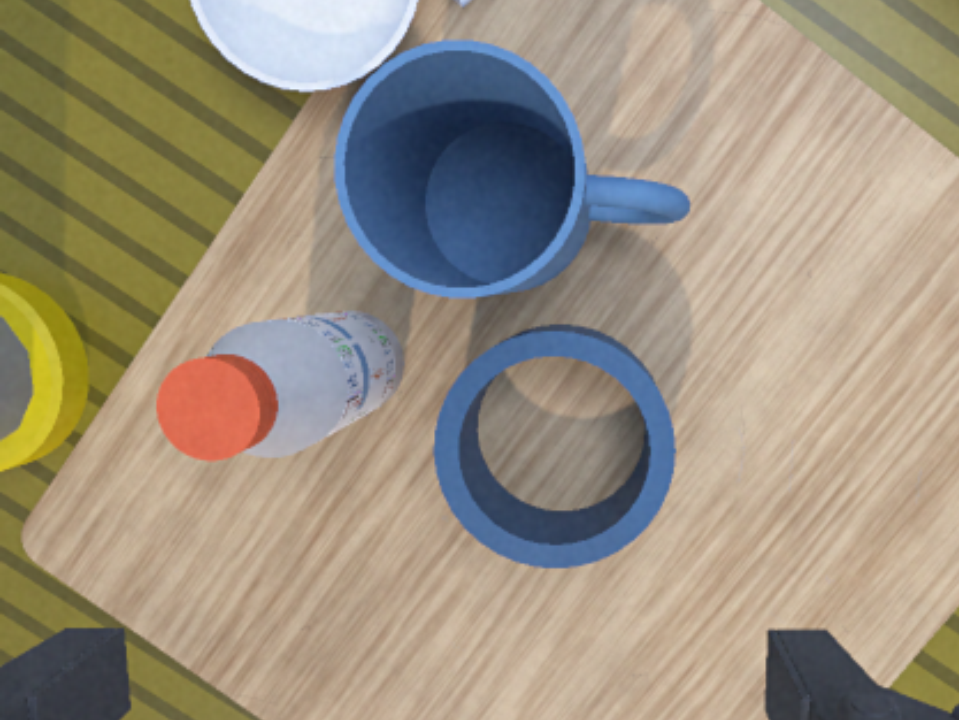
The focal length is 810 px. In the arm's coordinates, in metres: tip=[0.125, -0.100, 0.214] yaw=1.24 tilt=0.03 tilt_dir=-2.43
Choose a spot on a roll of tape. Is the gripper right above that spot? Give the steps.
Roll of tape: pixel (527, 521)
Spot straight below the gripper: (552, 411)
Error right in the picture ≈ -0.009 m
Error up in the picture ≈ -0.043 m
Picture right, in the arm's axes = (cos(yaw), sin(yaw)) = (cos(1.24), sin(1.24)) = (0.325, 0.946)
Picture up, in the arm's axes = (-sin(yaw), cos(yaw)) = (-0.946, 0.325)
Move = error right × picture right + error up × picture up = -0.009 × (0.325, 0.946) + (-0.043) × (-0.946, 0.325) = (0.038, -0.022) m
Goal = tip + move = (0.125, -0.100) + (0.038, -0.022) = (0.163, -0.122) m
Length of the move = √(0.038² + (-0.022)²) = 0.044 m
Lined up (within 0.02 m)? 0.044 ≥ 0.02, so no
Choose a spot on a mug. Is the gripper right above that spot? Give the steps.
Mug: pixel (477, 173)
Spot straight below the gripper: (552, 411)
Error right in the picture ≈ -0.033 m
Error up in the picture ≈ 0.105 m
Picture right, in the arm's axes = (cos(yaw), sin(yaw)) = (cos(1.24), sin(1.24)) = (0.325, 0.946)
Picture up, in the arm's axes = (-sin(yaw), cos(yaw)) = (-0.946, 0.325)
Move = error right × picture right + error up × picture up = -0.033 × (0.325, 0.946) + 0.105 × (-0.946, 0.325) = (-0.110, 0.003) m
Goal = tip + move = (0.125, -0.100) + (-0.110, 0.003) = (0.015, -0.097) m
Length of the move = √((-0.110)² + 0.003²) = 0.110 m
Lined up (within 0.02 m)? 0.110 ≥ 0.02, so no
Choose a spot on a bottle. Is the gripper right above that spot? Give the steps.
Bottle: pixel (279, 385)
Spot straight below the gripper: (552, 411)
Error right in the picture ≈ -0.077 m
Error up in the picture ≈ 0.027 m
Picture right, in the arm's axes = (cos(yaw), sin(yaw)) = (cos(1.24), sin(1.24)) = (0.325, 0.946)
Picture up, in the arm's axes = (-sin(yaw), cos(yaw)) = (-0.946, 0.325)
Move = error right × picture right + error up × picture up = -0.077 × (0.325, 0.946) + 0.027 × (-0.946, 0.325) = (-0.051, -0.064) m
Goal = tip + move = (0.125, -0.100) + (-0.051, -0.064) = (0.074, -0.164) m
Length of the move = √((-0.051)² + (-0.064)²) = 0.082 m
Lined up (within 0.02 m)? 0.082 ≥ 0.02, so no
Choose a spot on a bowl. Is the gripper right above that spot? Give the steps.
Bowl: pixel (304, 5)
Spot straight below the gripper: (552, 411)
Error right in the picture ≈ -0.104 m
Error up in the picture ≈ 0.174 m
Picture right, in the arm's axes = (cos(yaw), sin(yaw)) = (cos(1.24), sin(1.24)) = (0.325, 0.946)
Picture up, in the arm's axes = (-sin(yaw), cos(yaw)) = (-0.946, 0.325)
Move = error right × picture right + error up × picture up = -0.104 × (0.325, 0.946) + 0.174 × (-0.946, 0.325) = (-0.198, -0.042) m
Goal = tip + move = (0.125, -0.100) + (-0.198, -0.042) = (-0.073, -0.142) m
Length of the move = √((-0.198)² + (-0.042)²) = 0.202 m
Lined up (within 0.02 m)? 0.202 ≥ 0.02, so no
